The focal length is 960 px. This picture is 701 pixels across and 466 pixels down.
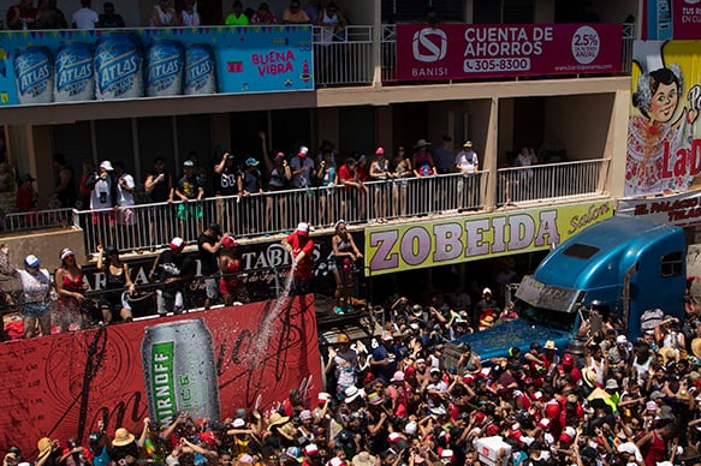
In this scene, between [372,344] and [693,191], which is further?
[693,191]

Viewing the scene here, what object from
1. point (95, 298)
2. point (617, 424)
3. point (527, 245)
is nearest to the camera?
point (617, 424)

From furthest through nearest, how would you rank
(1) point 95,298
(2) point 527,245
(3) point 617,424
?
(2) point 527,245, (1) point 95,298, (3) point 617,424

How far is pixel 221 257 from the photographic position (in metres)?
15.9

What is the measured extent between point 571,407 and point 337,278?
18.5 ft

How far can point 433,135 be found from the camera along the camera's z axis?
2152 cm

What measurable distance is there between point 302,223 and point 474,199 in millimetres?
3889

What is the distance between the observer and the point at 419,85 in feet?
61.1

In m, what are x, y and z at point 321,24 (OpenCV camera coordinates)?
(-0.51, -3.82, 17.85)

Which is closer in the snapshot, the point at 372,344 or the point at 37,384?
the point at 37,384

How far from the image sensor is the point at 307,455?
37.6ft

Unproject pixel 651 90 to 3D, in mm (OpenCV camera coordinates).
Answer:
(6685, -3175, 20921)

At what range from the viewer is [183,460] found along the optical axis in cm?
1212

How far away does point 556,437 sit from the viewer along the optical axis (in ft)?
39.6

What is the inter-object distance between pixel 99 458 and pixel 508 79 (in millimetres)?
11186

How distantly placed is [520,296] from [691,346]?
124 inches

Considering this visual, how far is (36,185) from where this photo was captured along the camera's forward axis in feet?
58.3

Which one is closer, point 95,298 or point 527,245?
point 95,298

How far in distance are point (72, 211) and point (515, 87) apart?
9040 millimetres

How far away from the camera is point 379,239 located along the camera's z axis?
1769 cm

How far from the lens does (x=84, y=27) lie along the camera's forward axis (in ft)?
53.1

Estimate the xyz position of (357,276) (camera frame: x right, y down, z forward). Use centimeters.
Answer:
(15, 82, 1777)

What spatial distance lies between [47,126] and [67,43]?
8.56 feet
